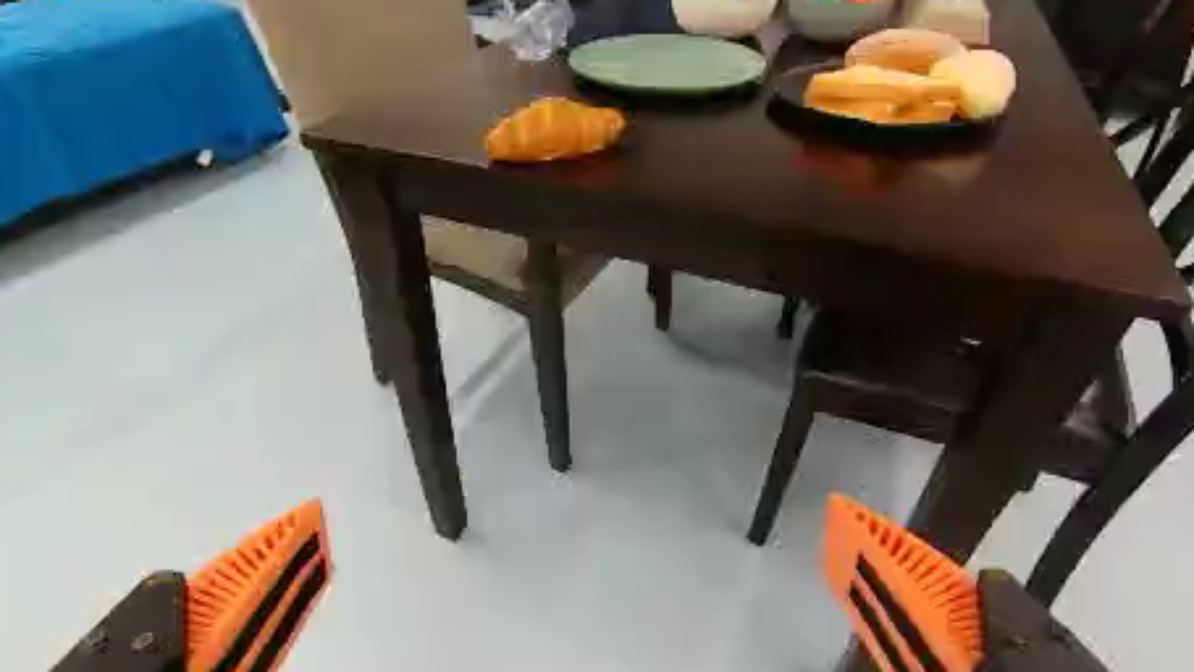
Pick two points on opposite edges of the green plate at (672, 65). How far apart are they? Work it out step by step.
Real span ≈ 24.7 cm
Opposite edges: (573, 65), (764, 65)
Apparent span = 764 - 573 = 191 px
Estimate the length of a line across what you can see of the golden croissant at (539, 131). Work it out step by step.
Real span ≈ 13.2 cm
Opposite edges: (489, 131), (625, 131)
Apparent span = 625 - 489 = 136 px
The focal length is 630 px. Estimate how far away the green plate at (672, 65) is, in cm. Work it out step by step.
Depth = focal length * real span / apparent span = 630 * 24.7 / 191 = 81.5 cm
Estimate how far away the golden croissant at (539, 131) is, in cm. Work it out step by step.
Depth = focal length * real span / apparent span = 630 * 13.2 / 136 = 61.1 cm
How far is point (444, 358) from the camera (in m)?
1.467
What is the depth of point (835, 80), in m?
0.647
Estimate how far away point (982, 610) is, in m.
0.125
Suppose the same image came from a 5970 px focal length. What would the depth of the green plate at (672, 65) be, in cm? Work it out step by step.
Depth = focal length * real span / apparent span = 5970 * 24.7 / 191 = 772.0 cm
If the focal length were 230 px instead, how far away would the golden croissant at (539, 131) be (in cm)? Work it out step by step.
Depth = focal length * real span / apparent span = 230 * 13.2 / 136 = 22.3 cm
